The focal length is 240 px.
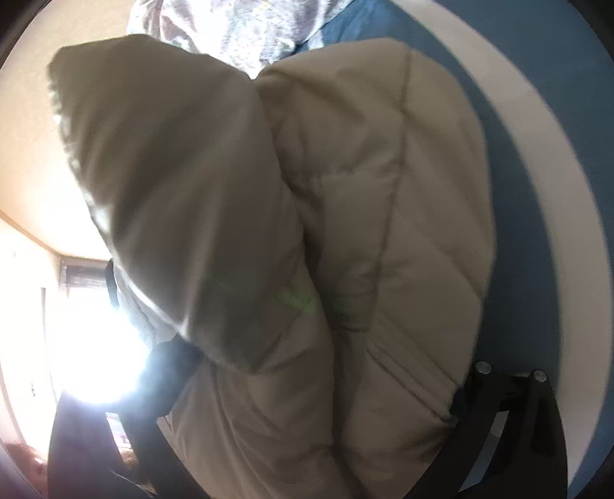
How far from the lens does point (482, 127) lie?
74 mm

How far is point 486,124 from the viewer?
0.237 ft

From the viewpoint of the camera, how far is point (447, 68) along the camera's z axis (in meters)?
0.084

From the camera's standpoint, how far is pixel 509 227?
2.59 inches

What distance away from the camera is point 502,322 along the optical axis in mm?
64

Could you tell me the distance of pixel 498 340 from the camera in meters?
0.064

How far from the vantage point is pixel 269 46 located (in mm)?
207

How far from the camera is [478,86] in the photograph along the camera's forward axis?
72 mm

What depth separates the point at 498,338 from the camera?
0.065 metres
